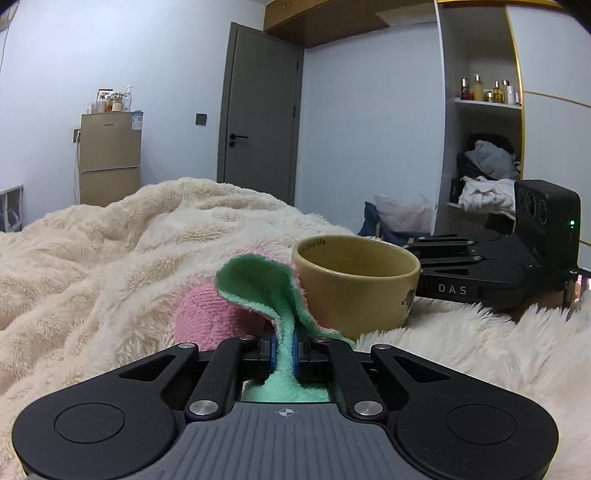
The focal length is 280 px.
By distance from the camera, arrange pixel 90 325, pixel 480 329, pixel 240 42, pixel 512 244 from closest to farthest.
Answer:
1. pixel 480 329
2. pixel 512 244
3. pixel 90 325
4. pixel 240 42

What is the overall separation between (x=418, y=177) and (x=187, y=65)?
1846 millimetres

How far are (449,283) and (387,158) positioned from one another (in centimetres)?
178.3

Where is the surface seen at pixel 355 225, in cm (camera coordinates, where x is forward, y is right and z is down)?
(201.7, 52.6, -28.4)

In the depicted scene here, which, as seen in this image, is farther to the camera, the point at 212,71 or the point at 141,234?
the point at 212,71

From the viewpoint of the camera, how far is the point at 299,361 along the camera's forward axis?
92mm

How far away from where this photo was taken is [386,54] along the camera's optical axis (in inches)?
58.16

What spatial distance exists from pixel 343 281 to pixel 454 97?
1.434m

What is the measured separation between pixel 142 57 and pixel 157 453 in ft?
7.437

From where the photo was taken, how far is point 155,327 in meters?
0.183

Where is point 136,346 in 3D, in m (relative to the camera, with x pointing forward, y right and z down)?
(0.178, -0.109, 0.061)

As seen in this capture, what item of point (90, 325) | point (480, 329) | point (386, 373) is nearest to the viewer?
point (386, 373)

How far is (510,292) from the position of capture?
5.45 inches

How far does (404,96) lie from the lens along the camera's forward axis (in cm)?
147.3

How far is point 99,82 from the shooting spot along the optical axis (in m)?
1.284

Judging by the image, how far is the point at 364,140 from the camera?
1.812 meters

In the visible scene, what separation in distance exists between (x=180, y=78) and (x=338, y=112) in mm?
1266

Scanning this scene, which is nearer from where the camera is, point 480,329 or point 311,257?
point 480,329

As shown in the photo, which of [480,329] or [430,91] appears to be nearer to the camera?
[480,329]

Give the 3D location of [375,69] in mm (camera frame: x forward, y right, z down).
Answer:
(1591, 662, -1417)

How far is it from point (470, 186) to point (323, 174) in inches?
52.35

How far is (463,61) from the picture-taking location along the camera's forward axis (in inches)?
38.00

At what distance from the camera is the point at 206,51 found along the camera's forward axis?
1.647 meters
